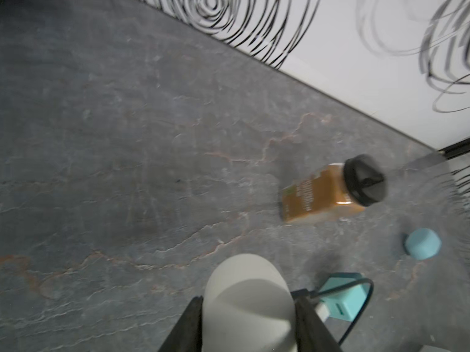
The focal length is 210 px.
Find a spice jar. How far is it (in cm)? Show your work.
Position in the image: (315, 194)
Opposite edges: (279, 208), (385, 175)
Size in pixels = sqrt((385 - 279)**2 + (208 - 175)**2) = 111 px
Physical size ~ 11.0 cm
Depth = focal length * physical size / size in pixels = 210 * 11.0 / 111 = 20.8 cm
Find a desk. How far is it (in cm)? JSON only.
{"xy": [82, 160], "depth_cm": 17.3}
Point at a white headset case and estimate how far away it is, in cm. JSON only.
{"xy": [249, 313], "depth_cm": 8.0}
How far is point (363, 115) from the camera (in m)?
0.439
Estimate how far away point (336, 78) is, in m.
0.408
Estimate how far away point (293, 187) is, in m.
0.237
